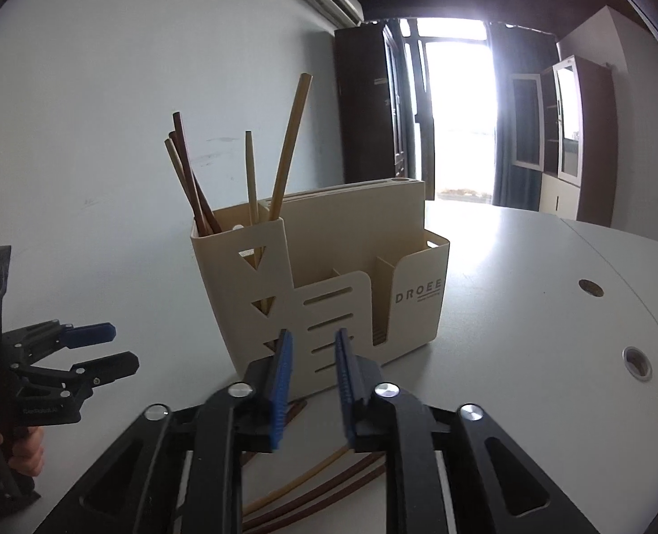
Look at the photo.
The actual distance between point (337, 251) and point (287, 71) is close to 61.9 in.
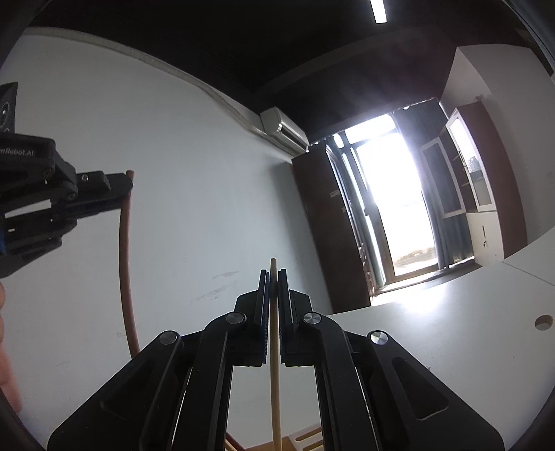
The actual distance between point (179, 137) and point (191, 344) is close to 48.6 in.
